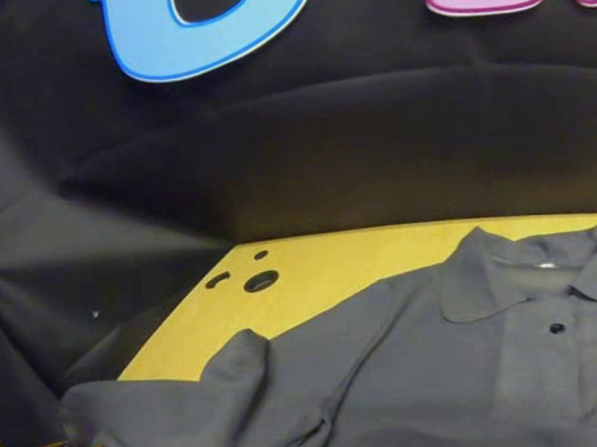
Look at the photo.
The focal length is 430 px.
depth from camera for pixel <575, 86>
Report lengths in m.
0.359 meters.
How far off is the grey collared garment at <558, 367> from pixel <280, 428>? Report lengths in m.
0.234 meters.
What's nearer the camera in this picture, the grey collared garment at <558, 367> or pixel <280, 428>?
The grey collared garment at <558, 367>.
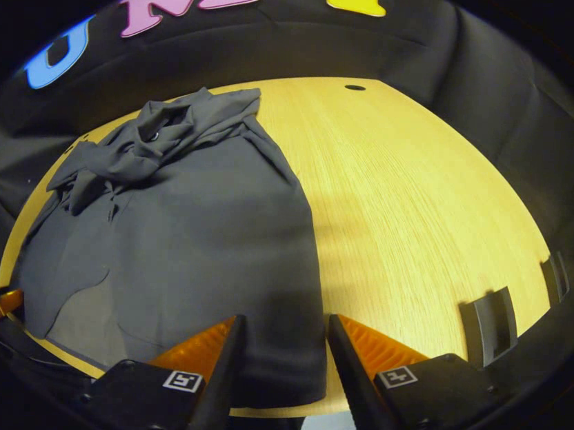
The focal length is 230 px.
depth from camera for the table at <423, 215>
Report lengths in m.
0.192 meters.
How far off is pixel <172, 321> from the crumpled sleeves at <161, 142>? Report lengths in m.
0.231 meters.
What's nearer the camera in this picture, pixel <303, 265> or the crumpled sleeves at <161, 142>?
Pixel <303, 265>.
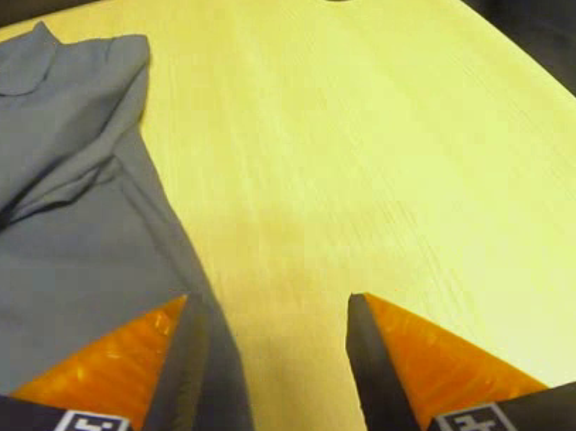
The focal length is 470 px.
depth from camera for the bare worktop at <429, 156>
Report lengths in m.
0.324 meters.
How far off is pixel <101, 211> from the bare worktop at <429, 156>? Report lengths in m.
0.245 meters.
